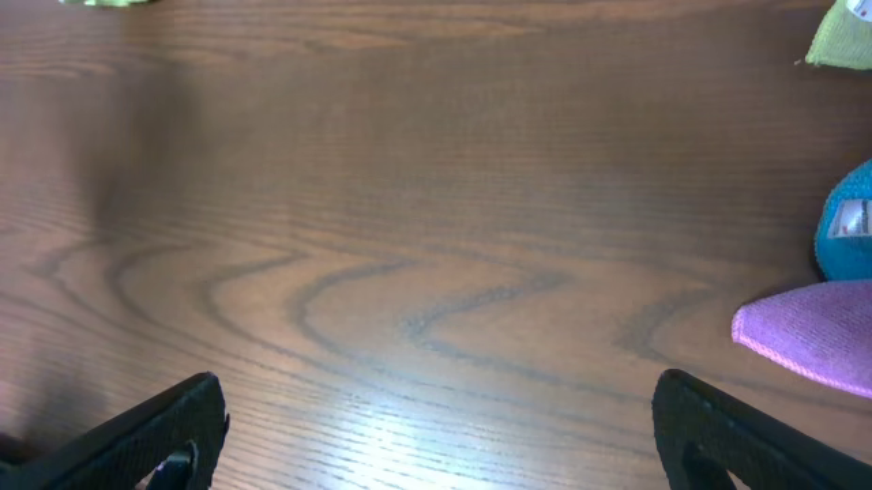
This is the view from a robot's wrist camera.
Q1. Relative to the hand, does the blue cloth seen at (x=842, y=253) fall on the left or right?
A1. Right.

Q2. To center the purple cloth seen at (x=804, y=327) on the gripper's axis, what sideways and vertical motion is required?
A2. 18.6 centimeters right; 5.8 centimeters down.

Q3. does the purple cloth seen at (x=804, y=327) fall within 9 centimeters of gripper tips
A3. No.

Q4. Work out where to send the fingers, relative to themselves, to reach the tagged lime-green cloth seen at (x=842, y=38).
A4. 22.4 centimeters right; 7.3 centimeters up; 19.6 centimeters forward.

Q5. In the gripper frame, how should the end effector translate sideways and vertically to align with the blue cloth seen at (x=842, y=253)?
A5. 21.4 centimeters right; 2.9 centimeters down.

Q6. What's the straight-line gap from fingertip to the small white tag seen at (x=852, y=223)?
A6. ~26.1 centimeters.

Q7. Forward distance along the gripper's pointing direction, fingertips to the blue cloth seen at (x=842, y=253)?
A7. ~13.6 centimeters.

